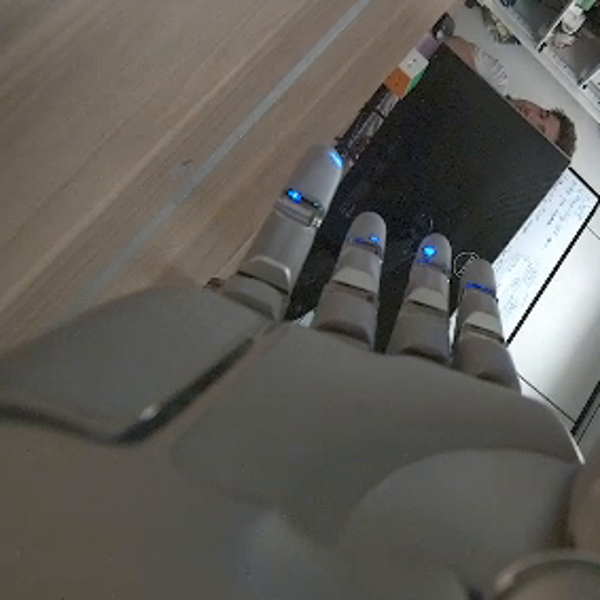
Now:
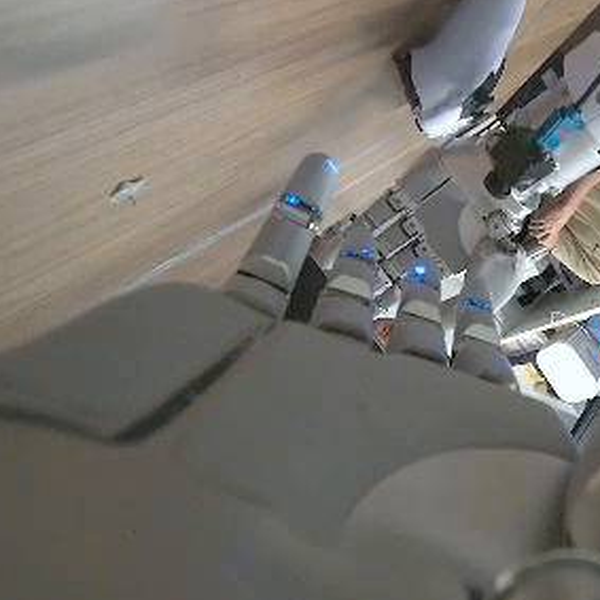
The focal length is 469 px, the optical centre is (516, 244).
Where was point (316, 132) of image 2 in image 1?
out of view
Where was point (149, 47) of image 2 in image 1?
out of view
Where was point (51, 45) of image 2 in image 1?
out of view
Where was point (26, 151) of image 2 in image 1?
out of view
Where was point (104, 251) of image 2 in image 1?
out of view
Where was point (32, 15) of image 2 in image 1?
out of view
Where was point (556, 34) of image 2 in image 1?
out of view
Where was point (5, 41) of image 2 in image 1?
out of view
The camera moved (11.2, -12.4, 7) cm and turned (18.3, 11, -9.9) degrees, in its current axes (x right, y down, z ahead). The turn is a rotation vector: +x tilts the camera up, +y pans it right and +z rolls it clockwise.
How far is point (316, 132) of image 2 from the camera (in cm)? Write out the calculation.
Same point in image 1: out of view, so can't triangulate
Depth: about 35.2 cm
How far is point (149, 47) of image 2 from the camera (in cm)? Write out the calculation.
Same point in image 1: out of view, so can't triangulate
Depth: about 16.8 cm
